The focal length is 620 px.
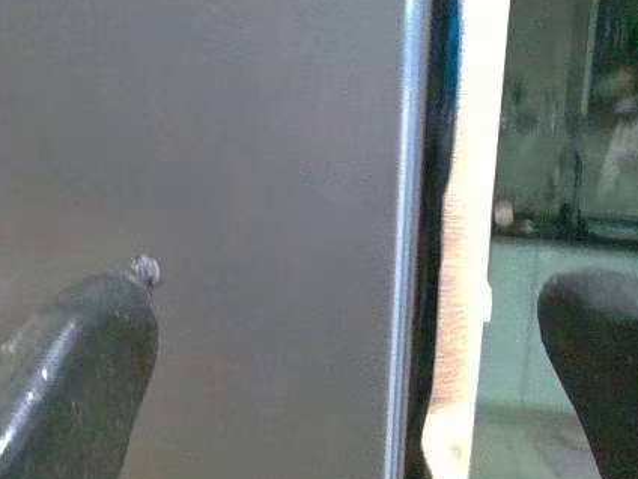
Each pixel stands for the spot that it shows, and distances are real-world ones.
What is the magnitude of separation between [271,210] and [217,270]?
4.1 cm

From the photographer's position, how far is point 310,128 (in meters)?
0.283

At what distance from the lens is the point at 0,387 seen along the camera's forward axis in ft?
0.203

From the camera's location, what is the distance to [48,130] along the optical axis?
0.302m

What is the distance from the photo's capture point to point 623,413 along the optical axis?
78mm

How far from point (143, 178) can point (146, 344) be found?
0.219 m

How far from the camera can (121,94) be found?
0.292 meters

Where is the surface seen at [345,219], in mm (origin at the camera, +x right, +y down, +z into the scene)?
(12, -9, 286)

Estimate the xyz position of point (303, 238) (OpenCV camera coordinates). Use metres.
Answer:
(-0.008, 0.000, 0.290)

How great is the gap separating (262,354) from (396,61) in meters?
0.154

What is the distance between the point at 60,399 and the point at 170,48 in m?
0.250

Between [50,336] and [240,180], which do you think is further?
[240,180]

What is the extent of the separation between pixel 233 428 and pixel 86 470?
0.249 meters

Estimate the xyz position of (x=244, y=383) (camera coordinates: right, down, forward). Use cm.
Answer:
(-3.8, 7.2, 30.3)

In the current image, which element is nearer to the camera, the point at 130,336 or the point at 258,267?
the point at 130,336

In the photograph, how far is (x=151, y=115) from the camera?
29.2 centimetres

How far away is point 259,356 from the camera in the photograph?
300 millimetres

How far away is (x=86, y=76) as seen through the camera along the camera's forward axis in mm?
294

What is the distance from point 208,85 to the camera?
0.938ft

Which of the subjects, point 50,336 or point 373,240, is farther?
point 373,240
